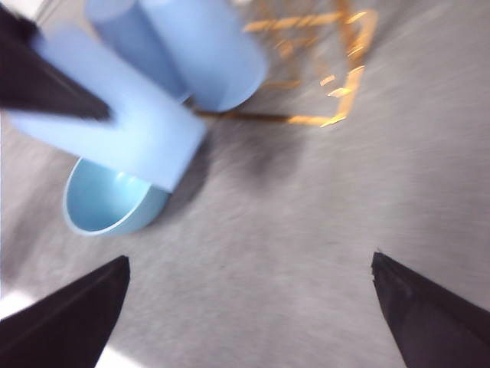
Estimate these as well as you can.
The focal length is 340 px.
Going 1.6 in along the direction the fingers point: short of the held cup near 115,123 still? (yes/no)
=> Yes
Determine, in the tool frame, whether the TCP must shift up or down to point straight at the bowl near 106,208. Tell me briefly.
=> Move down.
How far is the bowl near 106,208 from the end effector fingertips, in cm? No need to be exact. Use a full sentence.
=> The distance separating the bowl near 106,208 from the fingertips is 31 cm.
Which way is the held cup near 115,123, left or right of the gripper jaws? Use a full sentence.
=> To grasp the held cup near 115,123, the jaws have to slide left.
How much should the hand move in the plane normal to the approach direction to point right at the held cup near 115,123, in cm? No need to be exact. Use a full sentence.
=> It's 7 cm left and 4 cm up in the gripper's frame.
